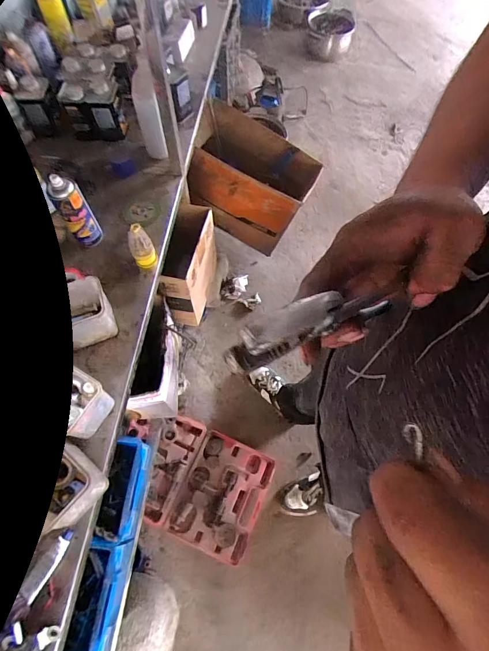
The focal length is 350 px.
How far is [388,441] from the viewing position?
280 mm

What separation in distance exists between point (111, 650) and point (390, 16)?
3197mm

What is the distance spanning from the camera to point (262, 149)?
1.188 meters

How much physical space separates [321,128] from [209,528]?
1.785 metres

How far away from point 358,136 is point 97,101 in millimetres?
1313

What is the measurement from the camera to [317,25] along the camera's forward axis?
1.881 metres

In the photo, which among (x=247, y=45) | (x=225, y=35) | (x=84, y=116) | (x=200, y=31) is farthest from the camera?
(x=247, y=45)

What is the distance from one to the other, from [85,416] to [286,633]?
871mm

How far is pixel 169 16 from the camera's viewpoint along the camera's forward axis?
3.604 ft

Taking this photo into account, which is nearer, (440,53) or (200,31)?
(200,31)

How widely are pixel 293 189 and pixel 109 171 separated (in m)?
0.651

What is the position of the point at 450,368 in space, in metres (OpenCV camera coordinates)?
(0.123, 0.026, 0.211)

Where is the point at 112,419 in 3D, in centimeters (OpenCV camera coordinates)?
(-25.9, 18.5, 69.3)

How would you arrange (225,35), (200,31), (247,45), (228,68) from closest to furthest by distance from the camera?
(200,31), (225,35), (228,68), (247,45)

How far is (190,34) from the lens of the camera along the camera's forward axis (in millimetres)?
1107

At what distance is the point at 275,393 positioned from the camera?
116.9cm

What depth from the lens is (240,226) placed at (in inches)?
49.14

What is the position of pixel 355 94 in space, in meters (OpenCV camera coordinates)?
(0.584, -1.215, 1.861)

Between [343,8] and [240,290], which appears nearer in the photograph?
[240,290]

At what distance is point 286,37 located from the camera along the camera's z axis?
184.5cm

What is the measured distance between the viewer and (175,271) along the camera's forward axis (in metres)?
1.125

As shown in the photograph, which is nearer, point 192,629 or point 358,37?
point 192,629

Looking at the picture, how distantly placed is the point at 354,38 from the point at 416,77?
411mm
